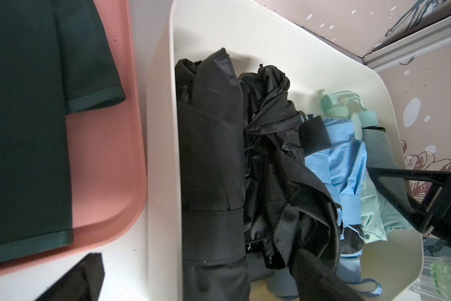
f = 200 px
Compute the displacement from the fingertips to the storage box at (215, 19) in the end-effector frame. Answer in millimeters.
Right 14mm; up 101mm; forward 134mm

